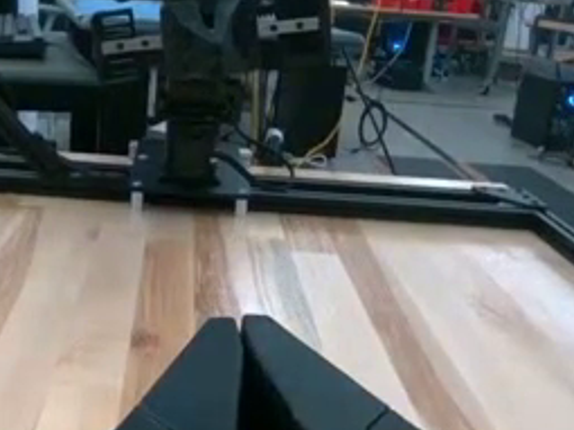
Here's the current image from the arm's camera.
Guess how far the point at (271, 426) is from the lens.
81 mm.
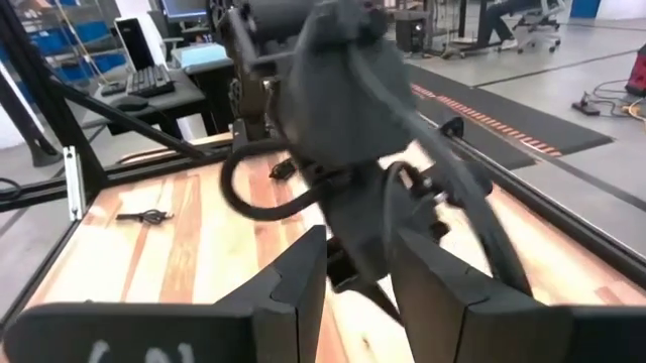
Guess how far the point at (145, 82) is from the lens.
1190 mm.
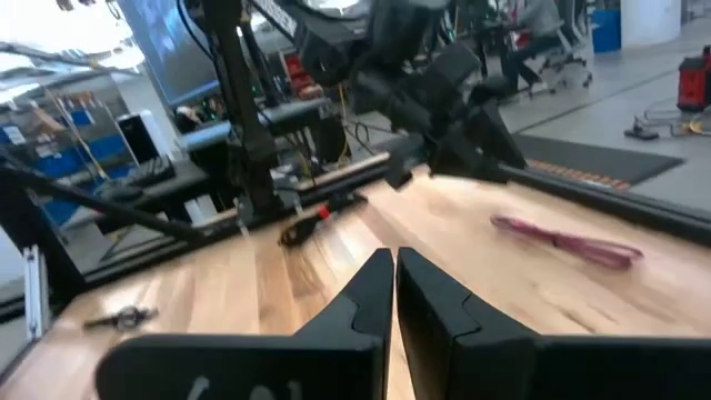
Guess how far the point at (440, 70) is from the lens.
344 mm.
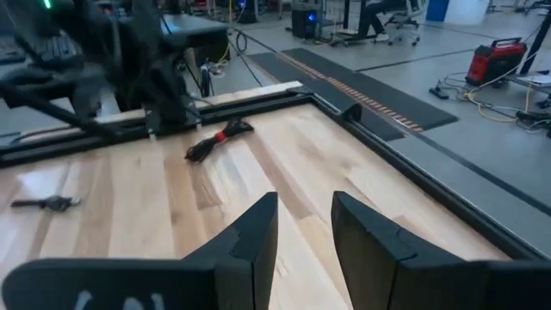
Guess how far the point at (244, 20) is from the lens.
6218 mm.
